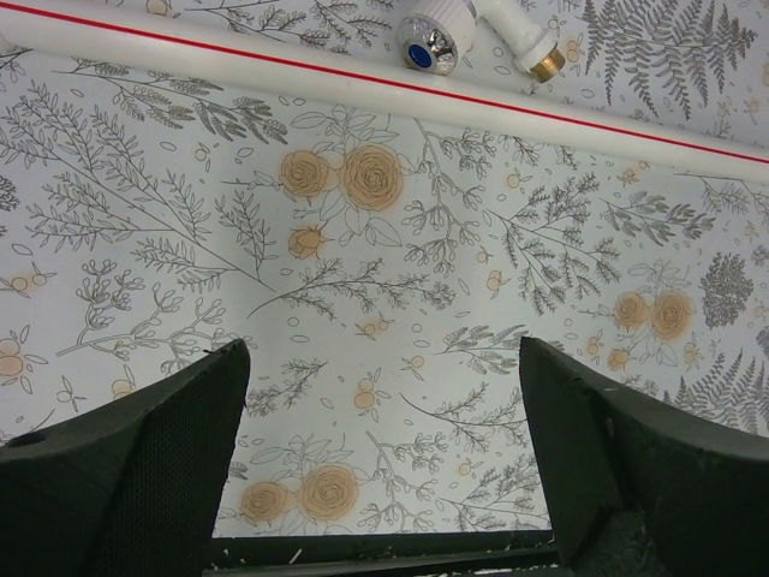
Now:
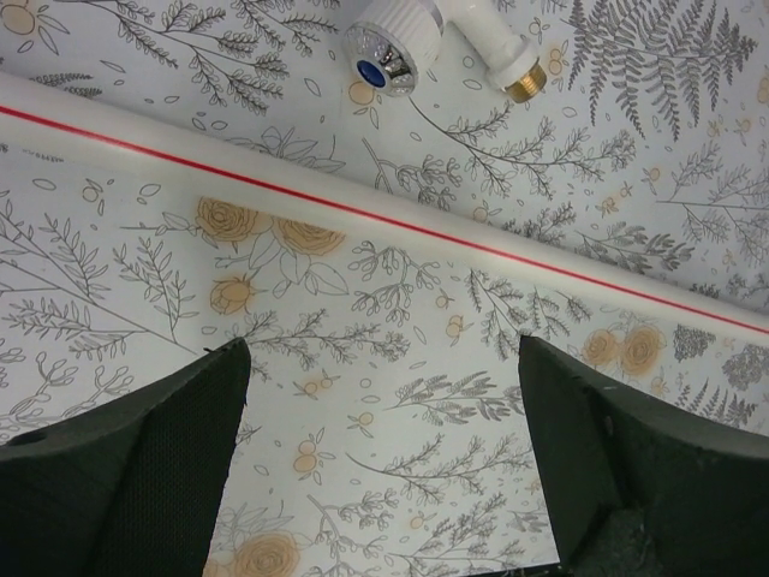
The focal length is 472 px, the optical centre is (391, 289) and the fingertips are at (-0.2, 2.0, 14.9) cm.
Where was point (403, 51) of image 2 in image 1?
[445, 34]
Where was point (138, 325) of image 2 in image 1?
[231, 264]
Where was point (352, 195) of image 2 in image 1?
[404, 158]
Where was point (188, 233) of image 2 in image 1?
[272, 188]
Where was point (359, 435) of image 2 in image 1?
[412, 377]
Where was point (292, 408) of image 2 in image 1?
[353, 346]
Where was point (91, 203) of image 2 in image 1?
[201, 162]
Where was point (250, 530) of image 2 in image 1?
[316, 460]
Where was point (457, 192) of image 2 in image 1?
[492, 161]
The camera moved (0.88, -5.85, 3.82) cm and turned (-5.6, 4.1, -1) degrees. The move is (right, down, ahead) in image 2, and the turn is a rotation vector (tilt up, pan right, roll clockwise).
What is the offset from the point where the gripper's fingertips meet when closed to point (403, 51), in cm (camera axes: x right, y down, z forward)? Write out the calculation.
Same point in image 1: (445, 34)
Lens distortion: small
Corrected for the turn = (445, 34) rotated by (5.6, -4.1, 1) degrees = (418, -27)
Shift in y = -27 − 51 = -78 px
Pixels from centre = -27 − 289 = -316 px
Depth = (focal length × move down − pixels from centre × move ahead) / shift = (472 × (-5.85) − (-316) × 3.82) / (-78) = (-2761.2 − (-1207.12)) / (-78) = -1554.08 / (-78) = 19.9 cm
Right of the camera = (x − centre x) × depth / focal length = (403 − 391) × 19.9 / 472 = 0.5 cm
Down from the camera = (y − centre y) × depth / focal length = (51 − 289) × 19.9 / 472 = -10.0 cm
Offset = (right, down, depth) − fingertips = (0.5, -10.0, 19.9) − (-0.2, 2.0, 14.9) = (0.7, -12.0, 5.0) cm
Would the fingertips close on that exact spot? no
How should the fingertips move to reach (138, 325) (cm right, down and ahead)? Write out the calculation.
Same point in image 1: (231, 264)
Lens distortion: small
Corrected for the turn = (231, 264) rotated by (5.6, -4.1, 1) degrees = (191, 213)
Shift in y = 213 − 325 = -112 px
Pixels from centre = 213 − 289 = -76 px
Depth = (focal length × move down − pixels from centre × move ahead) / shift = (472 × (-5.85) − (-76) × 3.82) / (-112) = (-2761.2 − (-290.32)) / (-112) = -2470.88 / (-112) = 22.1 cm
Right of the camera ≈ -12.0 cm
Down from the camera ≈ 1.7 cm
Offset = (right, down, depth) − fingertips = (-12.0, 1.7, 22.1) − (-0.2, 2.0, 14.9) = (-11.8, -0.3, 7.2) cm
Would the fingertips close on that exact spot? no
